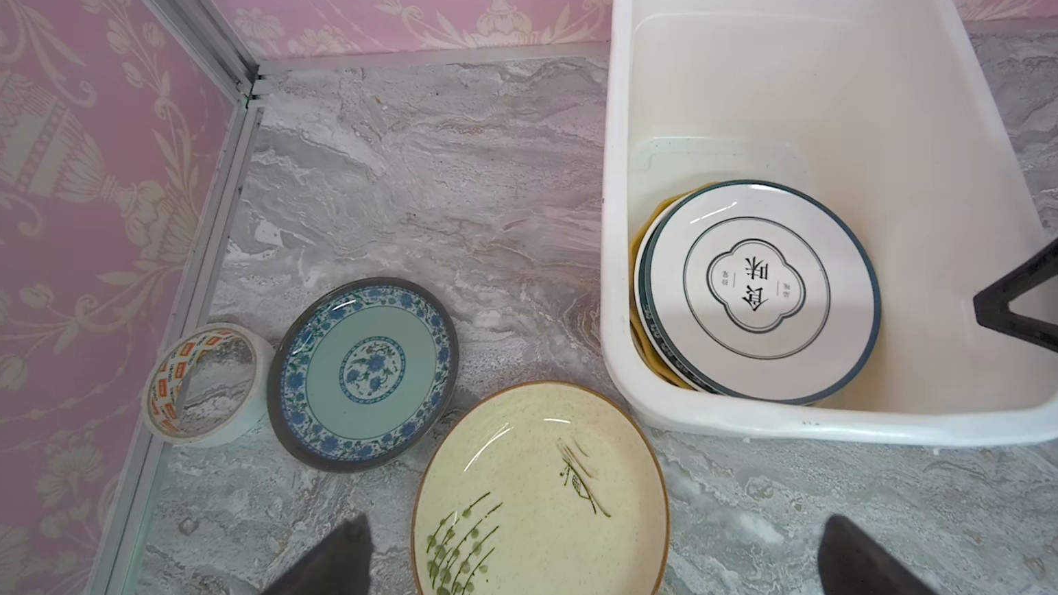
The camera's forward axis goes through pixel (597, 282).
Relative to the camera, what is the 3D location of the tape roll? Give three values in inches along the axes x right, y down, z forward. [-12.5, 4.4, 14.4]
